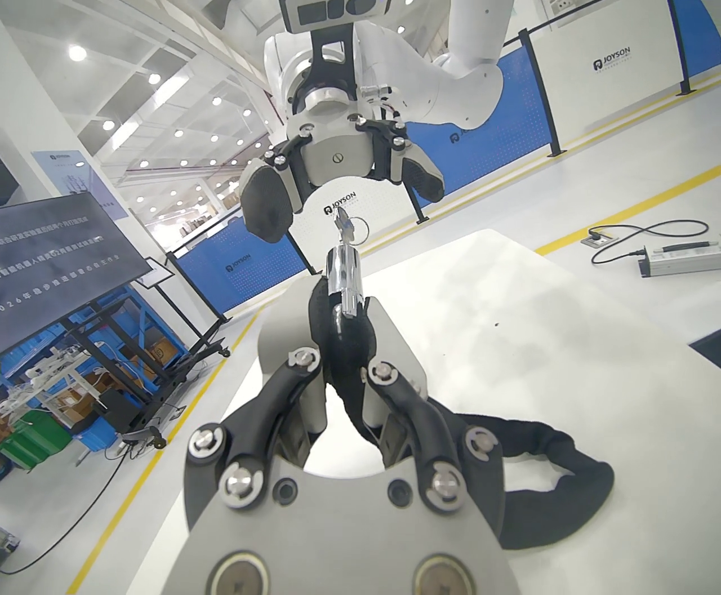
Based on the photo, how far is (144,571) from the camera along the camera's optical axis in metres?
0.270

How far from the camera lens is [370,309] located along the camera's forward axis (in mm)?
118

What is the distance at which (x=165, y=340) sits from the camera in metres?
2.909

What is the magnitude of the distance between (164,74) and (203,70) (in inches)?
20.87

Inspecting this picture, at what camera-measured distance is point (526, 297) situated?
0.372 metres

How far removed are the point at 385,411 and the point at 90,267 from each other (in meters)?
2.763

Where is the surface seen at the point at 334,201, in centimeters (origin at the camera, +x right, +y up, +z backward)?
(-11.2, 113.9, -303.0)

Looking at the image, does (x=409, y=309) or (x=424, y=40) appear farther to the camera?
(x=424, y=40)

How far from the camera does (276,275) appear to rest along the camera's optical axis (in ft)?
11.525

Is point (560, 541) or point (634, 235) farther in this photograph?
point (634, 235)

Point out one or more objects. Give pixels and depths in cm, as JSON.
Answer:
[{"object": "cylinder", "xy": [344, 270], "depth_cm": 13.4}]

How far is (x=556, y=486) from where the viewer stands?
0.179m

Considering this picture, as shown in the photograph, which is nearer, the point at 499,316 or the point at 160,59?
the point at 499,316

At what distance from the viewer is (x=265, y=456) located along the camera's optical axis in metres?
0.065

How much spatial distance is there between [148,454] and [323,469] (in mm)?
2260

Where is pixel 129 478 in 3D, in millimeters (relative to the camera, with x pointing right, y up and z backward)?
(-1416, -1157, -1665)

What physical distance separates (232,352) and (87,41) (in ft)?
12.575

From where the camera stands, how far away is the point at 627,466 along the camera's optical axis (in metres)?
0.172
